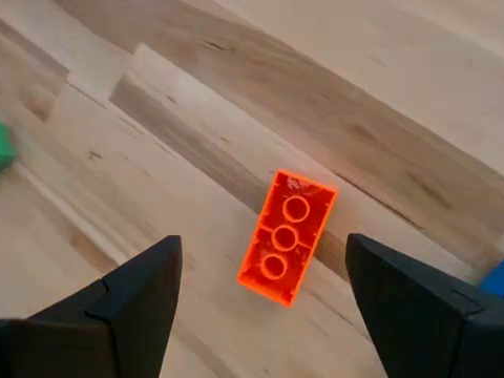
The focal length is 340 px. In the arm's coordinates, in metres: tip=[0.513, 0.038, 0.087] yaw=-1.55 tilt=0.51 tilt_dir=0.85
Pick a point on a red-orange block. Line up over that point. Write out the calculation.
Red-orange block: at (287, 238)
Where the gripper would land: (307, 224)
Offset right in the image ≈ -0.010 m
Offset up in the image ≈ -0.008 m
Image right, in the arm's axes = (cos(yaw), sin(yaw)) = (cos(-1.55), sin(-1.55)) = (0.021, -1.000)
Image up, in the arm's axes = (-sin(yaw), cos(yaw)) = (1.000, 0.021)
Move = offset right · image right + offset up · image up = -0.010 · (0.021, -1.000) + (-0.008) · (1.000, 0.021) = (-0.008, 0.010) m
New position = tip + move = (0.513, 0.038) + (-0.008, 0.010) = (0.505, 0.048) m
Length of the move = √((-0.008)² + 0.010²) = 0.013 m
Lined up already (within 0.02 m)? 0.013 < 0.02, so yes
